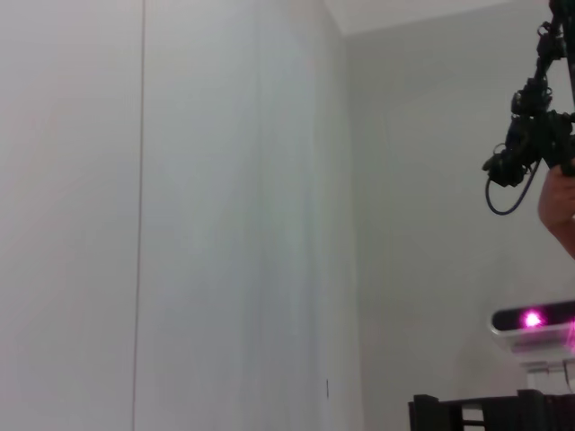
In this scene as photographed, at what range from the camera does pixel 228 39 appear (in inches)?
37.46

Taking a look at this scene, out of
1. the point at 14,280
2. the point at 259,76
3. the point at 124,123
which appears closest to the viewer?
the point at 14,280

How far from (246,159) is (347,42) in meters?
0.954

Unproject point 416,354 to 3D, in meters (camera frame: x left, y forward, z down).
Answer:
(-0.366, 1.494, 0.370)

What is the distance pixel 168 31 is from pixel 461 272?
1041 mm

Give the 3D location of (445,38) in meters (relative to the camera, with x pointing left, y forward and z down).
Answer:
(-0.480, 1.620, -0.529)

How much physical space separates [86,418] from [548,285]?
120.5 centimetres

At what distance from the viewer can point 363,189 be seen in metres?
1.642

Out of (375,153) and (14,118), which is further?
(375,153)

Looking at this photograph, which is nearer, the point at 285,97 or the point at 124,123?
the point at 124,123

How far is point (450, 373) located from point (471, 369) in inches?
2.10

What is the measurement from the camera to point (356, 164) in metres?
1.664

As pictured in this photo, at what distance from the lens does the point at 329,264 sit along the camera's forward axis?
4.470 feet

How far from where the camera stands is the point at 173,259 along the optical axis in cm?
72.2

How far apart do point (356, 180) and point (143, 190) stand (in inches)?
41.81

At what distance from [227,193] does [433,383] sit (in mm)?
899

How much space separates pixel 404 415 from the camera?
58.30 inches

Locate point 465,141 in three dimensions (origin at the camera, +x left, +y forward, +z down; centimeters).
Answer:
(-51.5, 153.9, -21.5)

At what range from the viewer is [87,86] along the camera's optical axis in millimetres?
601

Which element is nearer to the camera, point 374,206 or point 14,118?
point 14,118

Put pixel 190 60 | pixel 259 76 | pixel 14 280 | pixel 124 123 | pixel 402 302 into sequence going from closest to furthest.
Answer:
pixel 14 280, pixel 124 123, pixel 190 60, pixel 259 76, pixel 402 302

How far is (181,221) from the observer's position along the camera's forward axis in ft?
2.443

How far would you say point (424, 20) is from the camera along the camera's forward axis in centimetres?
165.8
